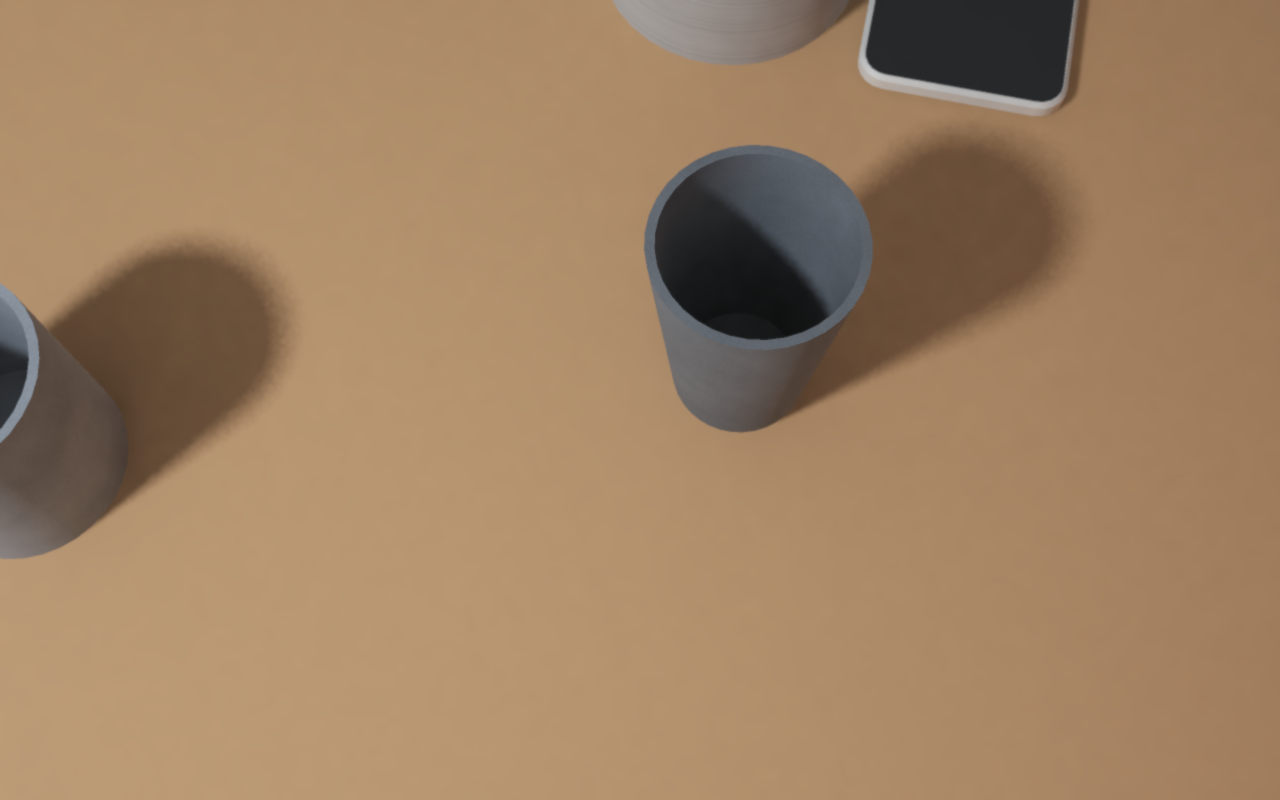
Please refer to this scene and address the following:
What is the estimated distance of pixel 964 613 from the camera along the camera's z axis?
47.7 cm

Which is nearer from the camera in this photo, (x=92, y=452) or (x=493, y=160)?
(x=92, y=452)

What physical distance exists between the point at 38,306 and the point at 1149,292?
1.288 ft

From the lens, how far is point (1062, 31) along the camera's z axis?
547 millimetres

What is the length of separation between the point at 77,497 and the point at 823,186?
255 mm

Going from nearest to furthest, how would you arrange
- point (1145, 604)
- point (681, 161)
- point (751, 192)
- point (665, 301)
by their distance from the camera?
point (665, 301), point (751, 192), point (1145, 604), point (681, 161)

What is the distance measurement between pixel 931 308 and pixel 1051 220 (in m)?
0.06

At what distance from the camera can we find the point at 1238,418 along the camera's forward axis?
501mm

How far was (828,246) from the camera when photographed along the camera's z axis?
0.45 m

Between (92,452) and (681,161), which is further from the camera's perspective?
(681,161)

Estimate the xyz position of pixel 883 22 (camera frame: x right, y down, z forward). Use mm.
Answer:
(91, -141, 549)

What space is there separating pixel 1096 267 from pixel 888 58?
4.27 inches

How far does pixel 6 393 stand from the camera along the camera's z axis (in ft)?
1.64

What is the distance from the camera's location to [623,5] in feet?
1.81

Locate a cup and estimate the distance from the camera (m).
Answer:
(753,278), 0.490 m

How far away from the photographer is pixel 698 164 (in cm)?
42.8

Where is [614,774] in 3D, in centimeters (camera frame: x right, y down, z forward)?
(-0.8, 11.7, 45.9)

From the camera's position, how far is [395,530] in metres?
0.49
